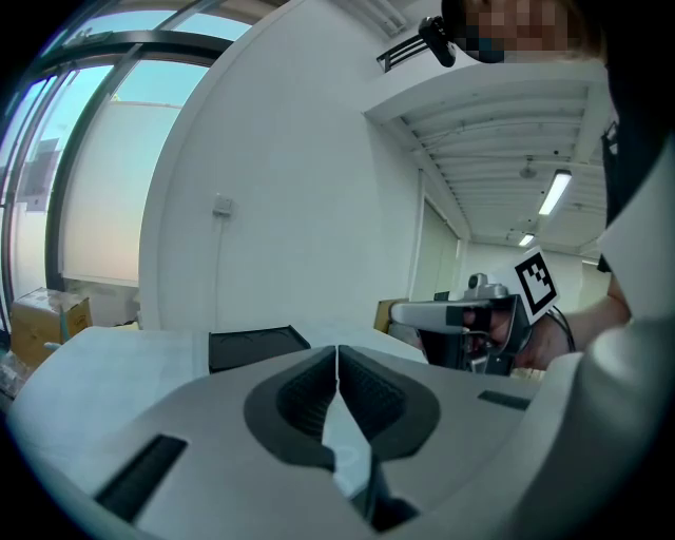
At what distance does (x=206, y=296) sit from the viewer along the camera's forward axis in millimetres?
622

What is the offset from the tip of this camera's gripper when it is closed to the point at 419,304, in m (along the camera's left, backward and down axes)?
(-0.075, -0.040, -0.017)

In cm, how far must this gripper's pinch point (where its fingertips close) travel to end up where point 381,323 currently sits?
160.9

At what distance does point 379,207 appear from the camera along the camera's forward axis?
132.0 centimetres

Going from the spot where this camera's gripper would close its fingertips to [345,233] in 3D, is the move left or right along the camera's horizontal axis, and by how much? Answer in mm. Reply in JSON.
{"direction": "right", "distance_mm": 44}

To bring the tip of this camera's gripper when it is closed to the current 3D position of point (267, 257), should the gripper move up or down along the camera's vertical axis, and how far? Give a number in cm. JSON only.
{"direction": "up", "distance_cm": 11.1}

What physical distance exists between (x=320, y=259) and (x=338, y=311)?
428mm

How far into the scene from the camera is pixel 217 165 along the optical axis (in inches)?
22.08

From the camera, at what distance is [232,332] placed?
1.226 ft

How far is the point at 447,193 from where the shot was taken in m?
2.269

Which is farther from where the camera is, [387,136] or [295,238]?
[387,136]

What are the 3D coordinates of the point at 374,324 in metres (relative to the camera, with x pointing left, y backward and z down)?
(-0.366, -1.511, 0.552)

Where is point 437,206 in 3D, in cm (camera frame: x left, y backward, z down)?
(-178.4, -249.4, -113.1)

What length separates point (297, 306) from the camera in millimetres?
953

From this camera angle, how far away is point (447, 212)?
2824mm

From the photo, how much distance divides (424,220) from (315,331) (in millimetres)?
2551

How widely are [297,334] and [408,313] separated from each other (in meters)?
0.369

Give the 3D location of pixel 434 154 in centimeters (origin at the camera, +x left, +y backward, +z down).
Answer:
(-126.8, -165.0, -151.5)

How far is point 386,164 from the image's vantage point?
4.319 feet

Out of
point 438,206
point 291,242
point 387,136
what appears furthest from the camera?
point 438,206

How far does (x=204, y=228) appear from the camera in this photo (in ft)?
1.910

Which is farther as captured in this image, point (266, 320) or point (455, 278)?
point (455, 278)

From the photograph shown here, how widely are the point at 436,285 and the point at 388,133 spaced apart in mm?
3041

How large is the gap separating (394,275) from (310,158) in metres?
1.325

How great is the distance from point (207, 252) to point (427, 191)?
2754 mm

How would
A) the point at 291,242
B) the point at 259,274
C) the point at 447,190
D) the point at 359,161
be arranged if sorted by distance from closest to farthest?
the point at 259,274, the point at 291,242, the point at 359,161, the point at 447,190

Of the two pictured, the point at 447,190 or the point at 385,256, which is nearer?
the point at 385,256
